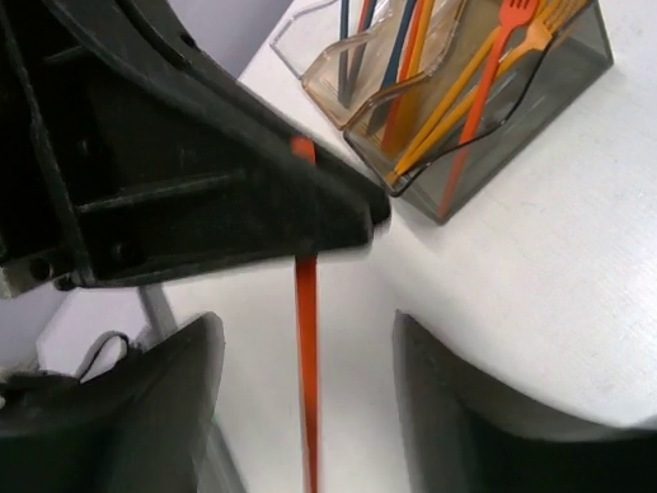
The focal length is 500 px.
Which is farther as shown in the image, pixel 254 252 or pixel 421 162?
pixel 421 162

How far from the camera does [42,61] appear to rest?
12.7cm

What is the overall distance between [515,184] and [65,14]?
11.37 inches

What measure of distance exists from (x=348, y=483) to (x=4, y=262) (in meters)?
0.288

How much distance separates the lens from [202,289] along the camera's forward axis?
0.528 metres

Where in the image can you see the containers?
[563,54]

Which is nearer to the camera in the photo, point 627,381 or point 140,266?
point 140,266

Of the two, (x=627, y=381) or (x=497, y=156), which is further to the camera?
(x=497, y=156)

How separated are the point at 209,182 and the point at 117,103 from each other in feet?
0.106

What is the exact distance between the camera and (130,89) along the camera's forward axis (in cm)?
13.1

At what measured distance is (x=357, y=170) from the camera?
0.139m

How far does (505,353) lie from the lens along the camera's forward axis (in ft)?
0.999

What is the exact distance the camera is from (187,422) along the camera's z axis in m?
0.111

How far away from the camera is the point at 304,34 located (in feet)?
1.816

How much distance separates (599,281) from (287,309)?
24.8cm

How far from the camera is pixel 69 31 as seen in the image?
12.8 cm

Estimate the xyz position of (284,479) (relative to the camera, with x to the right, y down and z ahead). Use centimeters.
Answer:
(-3.5, 18.3, 38.1)

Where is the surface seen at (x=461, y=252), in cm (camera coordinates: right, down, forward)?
(9.3, 0.4, 34.7)

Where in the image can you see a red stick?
(305, 403)
